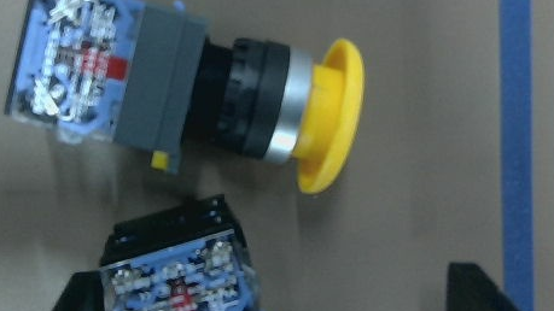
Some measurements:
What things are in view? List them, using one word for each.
Button, block, stripe, gripper

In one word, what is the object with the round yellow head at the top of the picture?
Button

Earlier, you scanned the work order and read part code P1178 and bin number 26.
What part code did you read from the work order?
The part code was P1178.

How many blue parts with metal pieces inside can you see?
Two of them

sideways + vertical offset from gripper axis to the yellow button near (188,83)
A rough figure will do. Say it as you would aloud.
two centimetres left; six centimetres up

